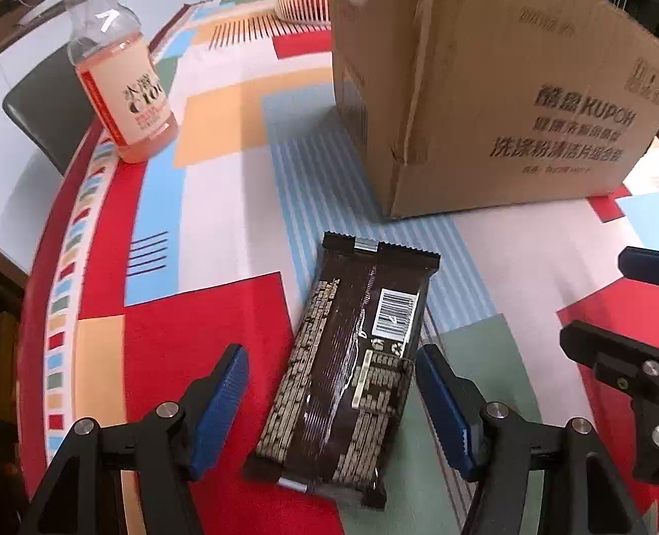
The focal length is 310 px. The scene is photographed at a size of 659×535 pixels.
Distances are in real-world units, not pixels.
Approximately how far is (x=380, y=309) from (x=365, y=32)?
13.6 cm

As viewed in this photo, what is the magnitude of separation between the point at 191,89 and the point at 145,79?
120 millimetres

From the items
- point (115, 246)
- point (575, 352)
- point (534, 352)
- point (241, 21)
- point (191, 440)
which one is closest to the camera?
point (191, 440)

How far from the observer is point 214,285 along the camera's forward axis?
0.16m

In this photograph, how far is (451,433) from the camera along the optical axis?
72 mm

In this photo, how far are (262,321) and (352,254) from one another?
0.06 metres

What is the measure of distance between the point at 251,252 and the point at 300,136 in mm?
109

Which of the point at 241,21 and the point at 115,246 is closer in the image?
the point at 115,246

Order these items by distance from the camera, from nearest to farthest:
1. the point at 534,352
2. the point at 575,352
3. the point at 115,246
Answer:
the point at 575,352, the point at 534,352, the point at 115,246

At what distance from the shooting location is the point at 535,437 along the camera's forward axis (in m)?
0.06

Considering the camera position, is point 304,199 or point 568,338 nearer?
point 568,338

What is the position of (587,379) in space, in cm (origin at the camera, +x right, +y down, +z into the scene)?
(14.9, 6.4, 12.5)

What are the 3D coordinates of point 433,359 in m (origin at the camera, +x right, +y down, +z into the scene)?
(0.036, 0.031, 0.099)

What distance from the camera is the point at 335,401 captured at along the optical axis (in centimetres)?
11.7

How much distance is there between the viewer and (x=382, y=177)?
162 mm

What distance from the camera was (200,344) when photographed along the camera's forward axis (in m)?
0.15

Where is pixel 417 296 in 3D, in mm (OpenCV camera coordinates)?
(41, 14, 140)

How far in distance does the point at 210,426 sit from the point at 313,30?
495mm

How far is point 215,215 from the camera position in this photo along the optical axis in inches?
7.40

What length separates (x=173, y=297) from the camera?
0.16 meters

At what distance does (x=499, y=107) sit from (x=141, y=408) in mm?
224

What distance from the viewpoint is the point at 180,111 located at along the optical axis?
0.855 ft

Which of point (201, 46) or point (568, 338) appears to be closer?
point (568, 338)
